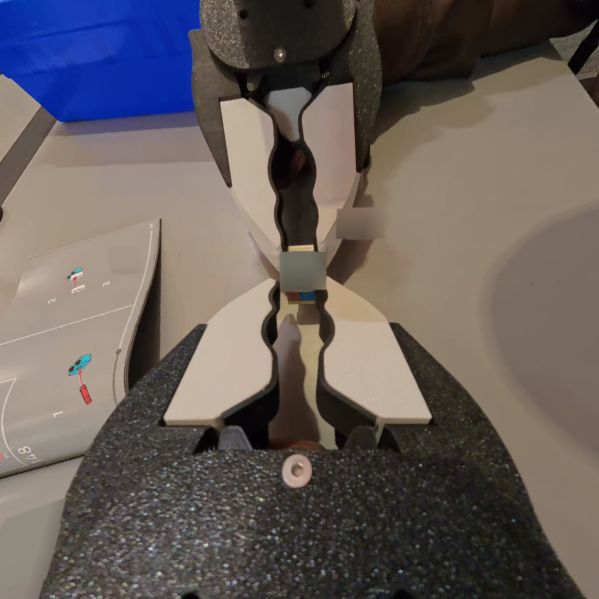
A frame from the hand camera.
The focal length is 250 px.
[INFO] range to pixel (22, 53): 25 centimeters
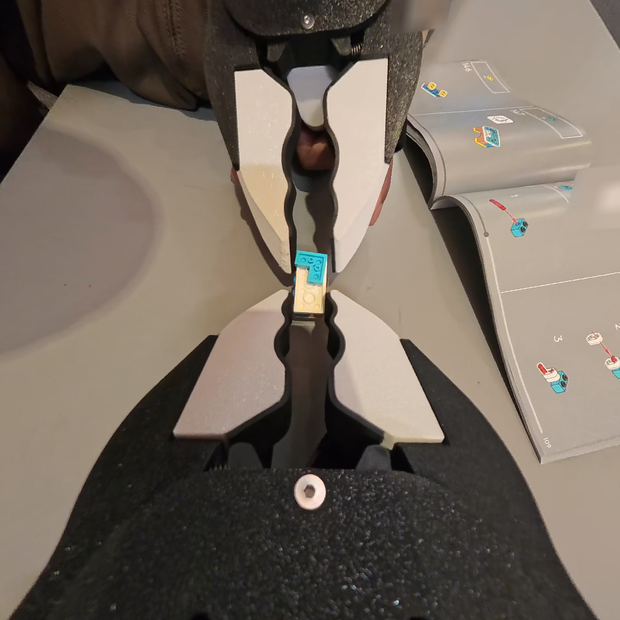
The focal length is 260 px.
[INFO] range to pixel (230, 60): 12 centimeters
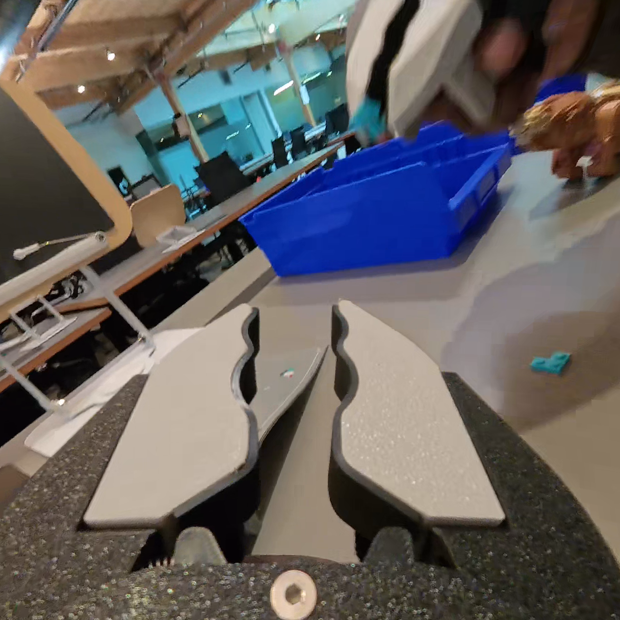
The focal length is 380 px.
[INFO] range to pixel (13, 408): 154 centimeters
